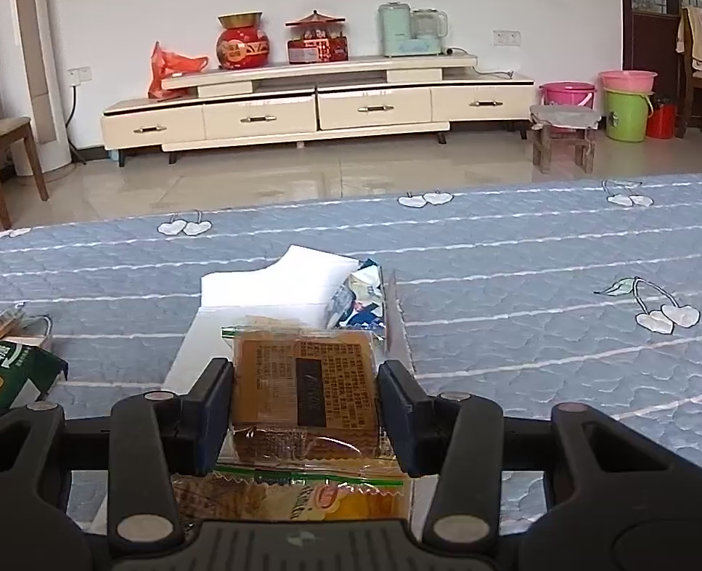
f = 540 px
Prompt: Give a pixel on the brown plastic-wrapped cake packet, and its distance along the optical axis in metres.
Response: [305, 389], 0.13m

